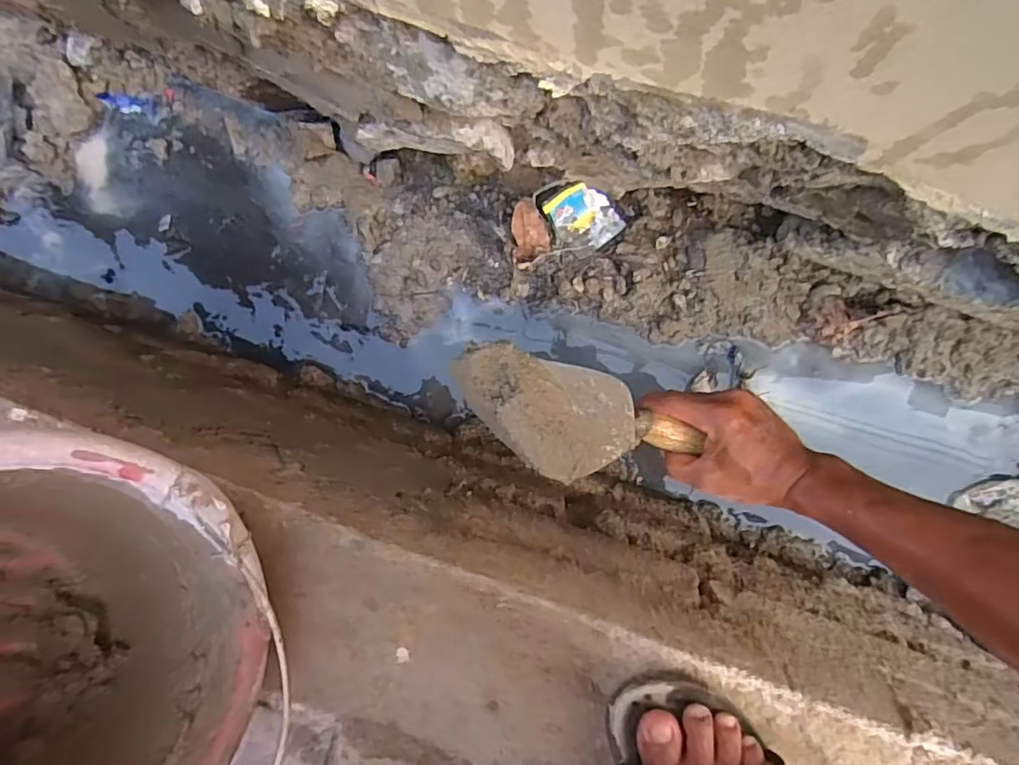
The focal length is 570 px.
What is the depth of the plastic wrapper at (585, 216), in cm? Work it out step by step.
Endpoints: (533, 195), (625, 226)
True span ~ 12.2 cm
Span in pixels = sqrt((625 - 533)**2 + (226 - 195)**2) = 97 px
Depth = focal length * true span / span in pixels = 570 * 12.2 / 97 = 71.7 cm
